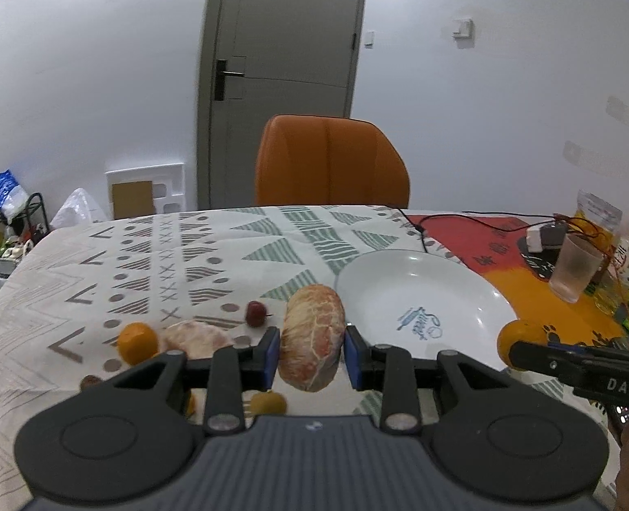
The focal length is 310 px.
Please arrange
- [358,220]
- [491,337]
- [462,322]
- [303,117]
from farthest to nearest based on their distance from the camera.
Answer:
[303,117] > [358,220] > [462,322] > [491,337]

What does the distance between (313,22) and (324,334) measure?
1.844 m

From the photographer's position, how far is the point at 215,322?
281 mm

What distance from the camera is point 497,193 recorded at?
886mm

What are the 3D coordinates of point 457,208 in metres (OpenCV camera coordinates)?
(0.553, -0.184, 1.079)

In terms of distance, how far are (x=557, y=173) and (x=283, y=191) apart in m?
0.791

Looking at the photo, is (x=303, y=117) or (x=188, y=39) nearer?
(x=303, y=117)

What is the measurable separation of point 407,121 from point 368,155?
0.587 m

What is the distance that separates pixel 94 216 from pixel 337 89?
5.118ft

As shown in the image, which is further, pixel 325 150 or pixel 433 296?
pixel 325 150

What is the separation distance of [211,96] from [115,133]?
1.873 ft

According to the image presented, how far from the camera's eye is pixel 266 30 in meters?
1.311

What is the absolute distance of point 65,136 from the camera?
116.1 centimetres

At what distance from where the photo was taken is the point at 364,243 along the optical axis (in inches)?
18.54

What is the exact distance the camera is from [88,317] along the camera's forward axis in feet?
0.820

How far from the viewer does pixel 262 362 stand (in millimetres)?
97

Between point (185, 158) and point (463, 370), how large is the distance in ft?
5.676

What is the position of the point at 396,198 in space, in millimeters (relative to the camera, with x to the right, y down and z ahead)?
(247, -173, 886)

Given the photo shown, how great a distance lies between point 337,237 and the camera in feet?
1.555

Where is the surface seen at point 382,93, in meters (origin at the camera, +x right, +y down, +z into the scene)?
(0.358, -0.853, 1.403)

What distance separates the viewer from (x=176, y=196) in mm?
1576

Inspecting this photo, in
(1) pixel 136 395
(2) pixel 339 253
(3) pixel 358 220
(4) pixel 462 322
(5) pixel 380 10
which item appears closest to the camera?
(1) pixel 136 395
